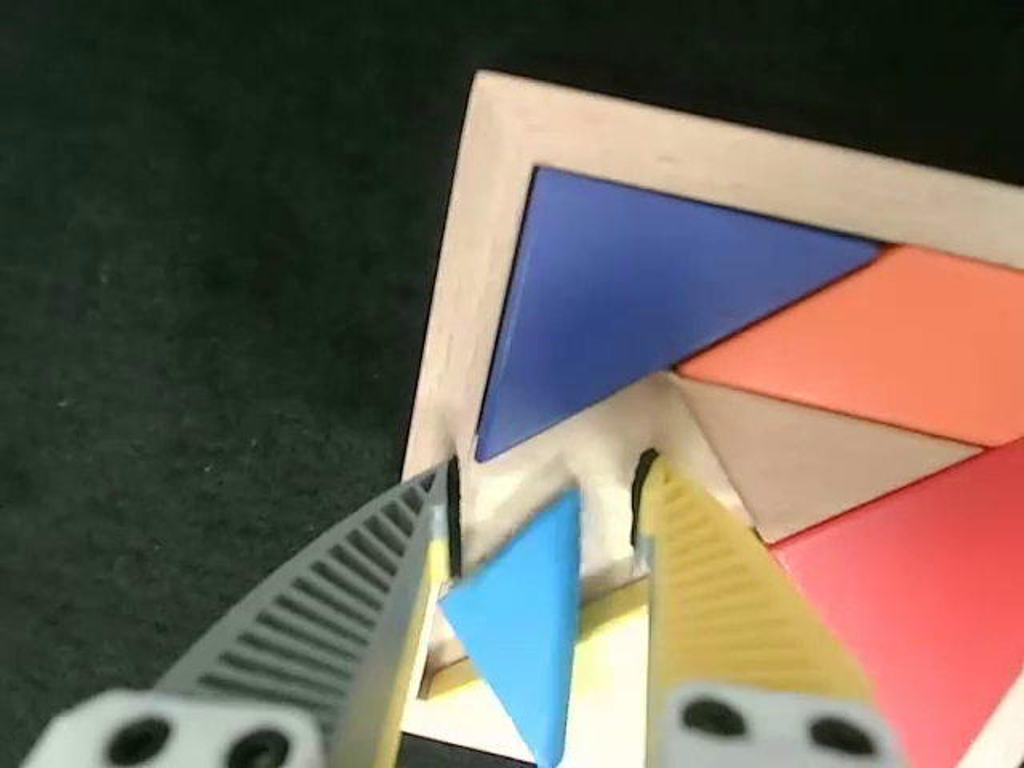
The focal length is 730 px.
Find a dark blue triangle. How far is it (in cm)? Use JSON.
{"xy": [640, 295], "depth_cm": 10.9}
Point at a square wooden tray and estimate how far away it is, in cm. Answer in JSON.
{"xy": [472, 224], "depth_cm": 10.8}
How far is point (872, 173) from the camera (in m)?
0.099
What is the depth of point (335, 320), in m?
0.123
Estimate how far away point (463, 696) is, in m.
0.144
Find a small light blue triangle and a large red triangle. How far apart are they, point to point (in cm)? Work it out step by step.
Small light blue triangle: pixel (528, 626), depth ≈ 12.7 cm
Large red triangle: pixel (928, 594), depth ≈ 12.2 cm
Offset in the image plane ≈ 6.7 cm
Depth offset = 12.7 − 12.2 = 0.5 cm
Distance = √(offset in the image plane² + depth offset²) = √(6.7² + 0.5²) = 6.7 cm
